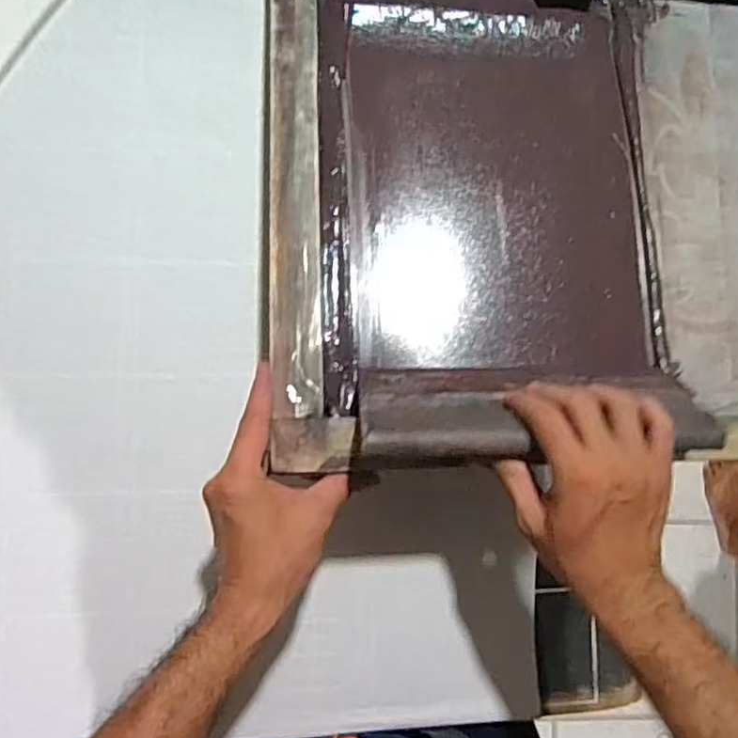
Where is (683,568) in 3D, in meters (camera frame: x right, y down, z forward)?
(0.670, 0.425, 1.307)

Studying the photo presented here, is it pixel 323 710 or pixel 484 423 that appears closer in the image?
pixel 484 423

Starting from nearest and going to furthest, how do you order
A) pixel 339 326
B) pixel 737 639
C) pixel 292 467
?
pixel 292 467
pixel 339 326
pixel 737 639

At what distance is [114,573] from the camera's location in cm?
57.0

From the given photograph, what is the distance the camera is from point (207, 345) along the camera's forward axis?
23.53 inches

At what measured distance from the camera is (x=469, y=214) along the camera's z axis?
546mm

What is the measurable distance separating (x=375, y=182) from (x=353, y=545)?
31.2cm

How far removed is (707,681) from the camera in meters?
0.341

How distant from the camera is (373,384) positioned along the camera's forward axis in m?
0.465

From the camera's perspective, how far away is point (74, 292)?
0.574m

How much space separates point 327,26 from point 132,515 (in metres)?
0.453

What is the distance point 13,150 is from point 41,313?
0.137m

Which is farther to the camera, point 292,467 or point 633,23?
point 633,23

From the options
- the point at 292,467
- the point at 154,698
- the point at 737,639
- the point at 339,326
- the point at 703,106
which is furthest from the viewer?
the point at 737,639

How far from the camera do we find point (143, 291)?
581mm

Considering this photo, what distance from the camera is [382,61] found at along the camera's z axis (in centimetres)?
56.8

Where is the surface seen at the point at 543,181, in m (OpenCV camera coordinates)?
(0.153, -0.162, 0.554)

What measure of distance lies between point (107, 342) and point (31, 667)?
10.75 inches

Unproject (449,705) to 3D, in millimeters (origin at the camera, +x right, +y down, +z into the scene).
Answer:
(72, 294, 554)

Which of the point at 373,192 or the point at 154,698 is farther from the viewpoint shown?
the point at 373,192

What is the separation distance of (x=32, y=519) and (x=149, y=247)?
0.246 metres

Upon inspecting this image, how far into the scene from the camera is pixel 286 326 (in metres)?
0.481

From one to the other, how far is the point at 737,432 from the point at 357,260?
32.9 cm
